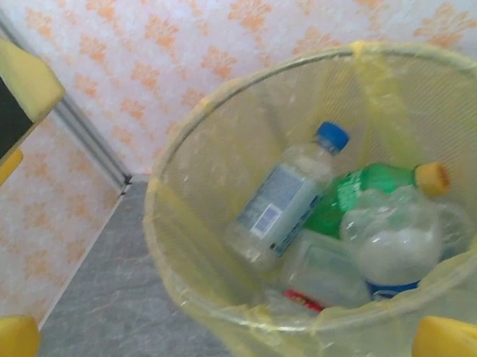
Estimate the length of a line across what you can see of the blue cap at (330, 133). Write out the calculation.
Physical size ≈ 3.1 cm
Edges: (320, 126), (346, 144)
Size in pixels = √((346 − 320)² + (144 − 126)²) = 32 px
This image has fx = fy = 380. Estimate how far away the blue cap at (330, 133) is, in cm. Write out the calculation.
Distance from the camera = focal length × physical size / size in pixels = 380 × 3.1 / 32 = 36.8 cm
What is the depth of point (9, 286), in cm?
67.4
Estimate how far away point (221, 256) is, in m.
0.36
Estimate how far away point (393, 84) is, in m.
0.32
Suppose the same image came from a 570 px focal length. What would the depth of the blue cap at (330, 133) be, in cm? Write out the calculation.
Distance from the camera = focal length × physical size / size in pixels = 570 × 3.1 / 32 = 55.2 cm
